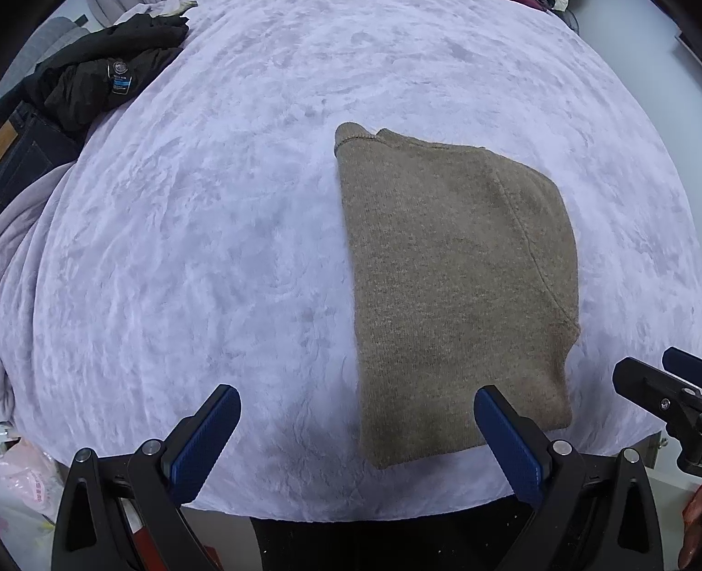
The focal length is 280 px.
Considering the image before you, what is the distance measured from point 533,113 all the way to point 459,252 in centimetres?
29.7

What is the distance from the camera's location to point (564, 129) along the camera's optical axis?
28.4 centimetres

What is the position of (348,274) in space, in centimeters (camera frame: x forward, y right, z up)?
(26.1, -0.3, 1.0)

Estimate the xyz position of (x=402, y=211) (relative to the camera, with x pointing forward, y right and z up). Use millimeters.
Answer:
(218, 40, 59)

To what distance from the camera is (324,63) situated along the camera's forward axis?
332mm

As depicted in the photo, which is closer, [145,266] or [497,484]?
[497,484]

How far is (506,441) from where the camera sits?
2.92 inches

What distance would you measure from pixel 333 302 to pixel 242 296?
0.092 m

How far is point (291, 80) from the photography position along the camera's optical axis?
0.326 metres

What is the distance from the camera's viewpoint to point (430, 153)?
23.5 centimetres

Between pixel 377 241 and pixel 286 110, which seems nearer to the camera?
pixel 377 241

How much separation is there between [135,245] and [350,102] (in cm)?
33.2

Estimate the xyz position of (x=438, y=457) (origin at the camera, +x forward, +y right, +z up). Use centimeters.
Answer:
(21.8, 8.0, -15.8)

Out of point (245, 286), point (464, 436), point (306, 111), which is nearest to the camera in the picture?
point (464, 436)

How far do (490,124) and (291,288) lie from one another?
0.313 m

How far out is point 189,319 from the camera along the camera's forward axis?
0.860 feet

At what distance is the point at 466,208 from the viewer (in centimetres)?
22.2

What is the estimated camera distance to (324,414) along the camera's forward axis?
23.2cm

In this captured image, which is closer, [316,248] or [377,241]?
[377,241]

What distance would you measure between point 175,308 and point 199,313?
34mm

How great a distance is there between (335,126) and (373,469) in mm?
374

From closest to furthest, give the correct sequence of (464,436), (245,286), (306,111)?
(464,436) → (245,286) → (306,111)

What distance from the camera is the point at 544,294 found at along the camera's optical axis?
199 mm
